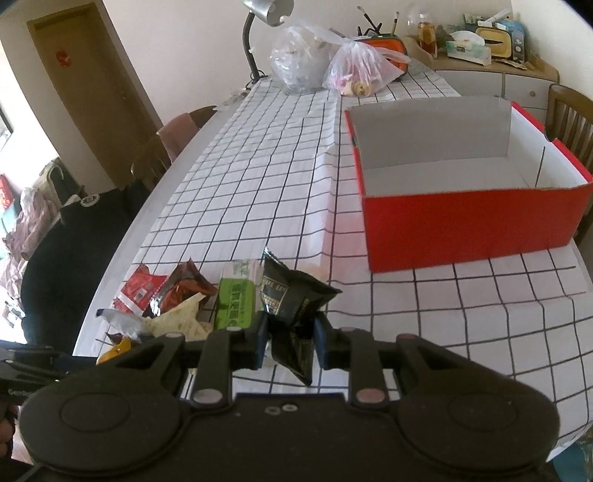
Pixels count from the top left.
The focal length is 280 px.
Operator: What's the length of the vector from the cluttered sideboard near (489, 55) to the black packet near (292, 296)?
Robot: 111.1 centimetres
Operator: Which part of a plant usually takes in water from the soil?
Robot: The roots
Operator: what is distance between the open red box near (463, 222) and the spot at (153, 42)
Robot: 142.8 centimetres
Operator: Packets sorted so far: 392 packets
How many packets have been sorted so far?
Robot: 392 packets
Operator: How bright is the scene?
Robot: Fairly bright, indoor light
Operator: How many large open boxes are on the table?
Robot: One
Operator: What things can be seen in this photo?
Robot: A long table with a checked cover, an open box, several snack packets, plastic bags, a lamp, chairs, a door and a cluttered cabinet.
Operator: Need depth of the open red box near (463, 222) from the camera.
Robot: 21.3 centimetres
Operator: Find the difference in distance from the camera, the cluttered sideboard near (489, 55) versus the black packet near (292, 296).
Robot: 46.6 centimetres
